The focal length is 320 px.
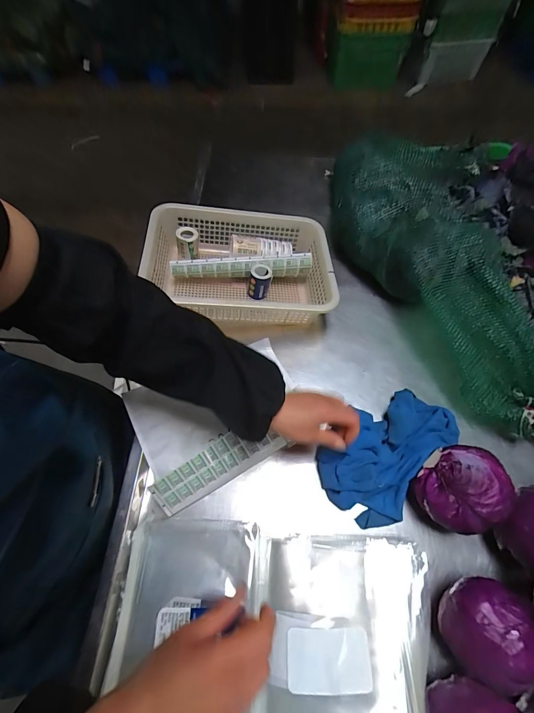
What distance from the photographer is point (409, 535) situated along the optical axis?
1.607 ft

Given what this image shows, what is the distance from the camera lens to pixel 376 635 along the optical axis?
0.415 meters

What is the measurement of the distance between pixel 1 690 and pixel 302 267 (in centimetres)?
81.4

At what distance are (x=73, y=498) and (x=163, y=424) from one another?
0.204 meters

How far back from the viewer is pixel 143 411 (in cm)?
56.1

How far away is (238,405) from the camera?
0.401 meters

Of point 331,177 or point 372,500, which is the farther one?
point 331,177

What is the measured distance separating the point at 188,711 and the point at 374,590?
0.942ft

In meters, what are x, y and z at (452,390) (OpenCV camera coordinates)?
(0.349, 0.063, 0.606)

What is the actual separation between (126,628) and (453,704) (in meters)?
0.394

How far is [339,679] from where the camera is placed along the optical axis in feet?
1.262

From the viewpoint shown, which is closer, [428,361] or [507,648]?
[507,648]

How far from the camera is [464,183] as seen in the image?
104.7 cm

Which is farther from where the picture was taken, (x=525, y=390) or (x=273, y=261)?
(x=273, y=261)

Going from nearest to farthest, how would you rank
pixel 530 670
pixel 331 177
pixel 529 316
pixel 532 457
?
pixel 530 670, pixel 532 457, pixel 529 316, pixel 331 177

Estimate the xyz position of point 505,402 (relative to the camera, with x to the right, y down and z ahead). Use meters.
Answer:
(0.401, 0.077, 0.541)

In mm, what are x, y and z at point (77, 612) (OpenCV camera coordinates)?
(-255, 345, 434)

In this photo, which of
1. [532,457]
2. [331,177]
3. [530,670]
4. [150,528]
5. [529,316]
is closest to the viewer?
[530,670]

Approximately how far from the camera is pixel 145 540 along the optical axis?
47.3 cm

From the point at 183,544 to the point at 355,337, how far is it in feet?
1.611

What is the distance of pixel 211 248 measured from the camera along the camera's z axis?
2.713ft

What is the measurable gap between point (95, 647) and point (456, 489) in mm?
508

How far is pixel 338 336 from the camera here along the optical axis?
693 millimetres
